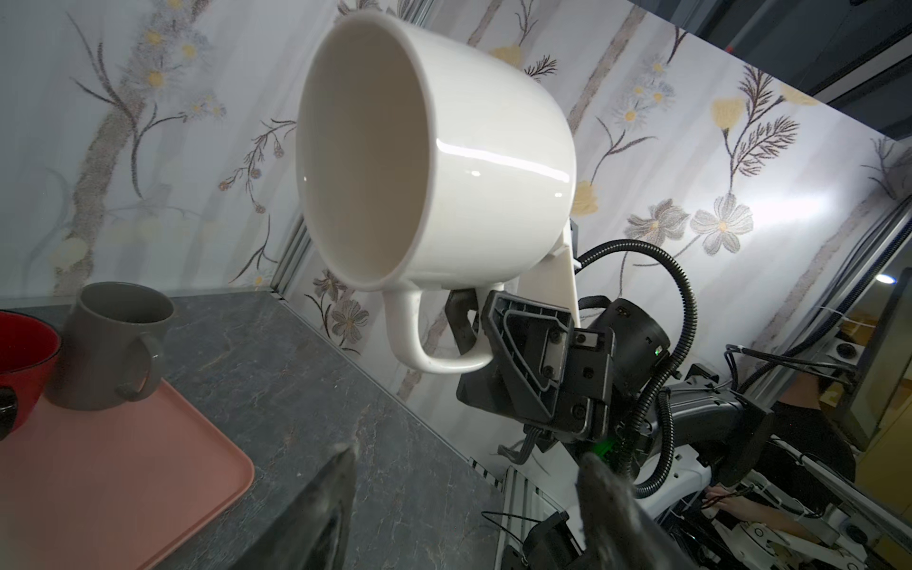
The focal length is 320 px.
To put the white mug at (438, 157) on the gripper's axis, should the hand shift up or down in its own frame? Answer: up
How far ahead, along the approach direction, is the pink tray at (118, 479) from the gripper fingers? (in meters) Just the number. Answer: 0.146
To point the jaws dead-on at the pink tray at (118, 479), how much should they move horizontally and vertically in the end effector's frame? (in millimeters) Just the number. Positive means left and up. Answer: 348, -222
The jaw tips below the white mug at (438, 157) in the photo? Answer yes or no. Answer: Yes
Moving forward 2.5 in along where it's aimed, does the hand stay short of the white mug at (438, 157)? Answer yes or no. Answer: No
